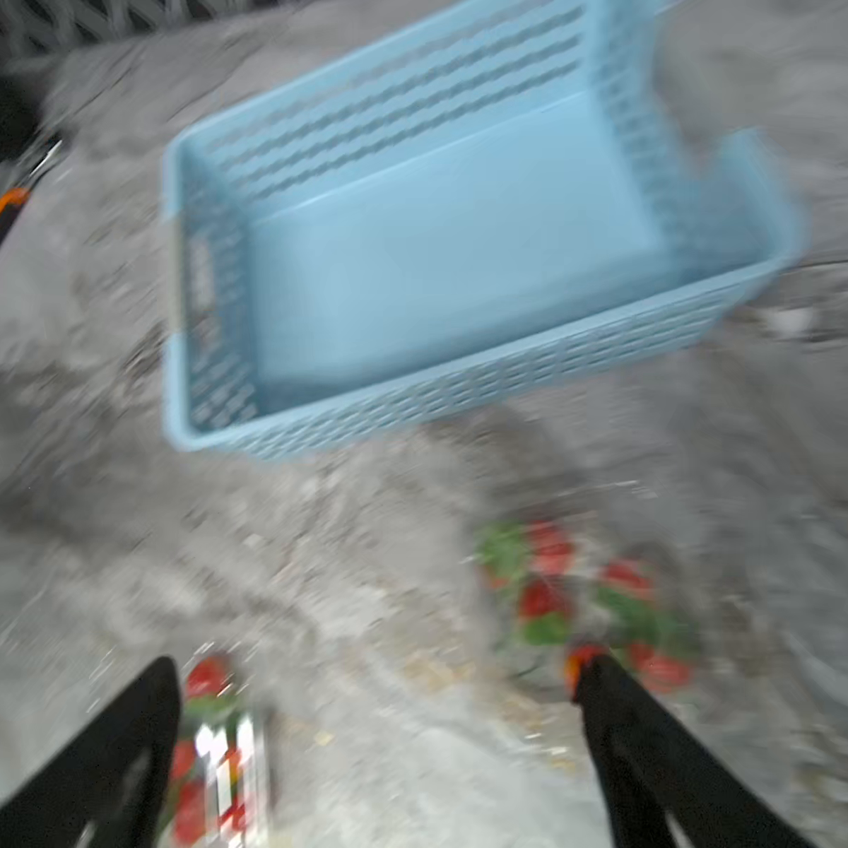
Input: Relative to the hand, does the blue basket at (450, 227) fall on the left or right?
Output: right
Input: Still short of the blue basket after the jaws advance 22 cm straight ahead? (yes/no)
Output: yes
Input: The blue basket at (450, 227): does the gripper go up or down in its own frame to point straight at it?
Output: up
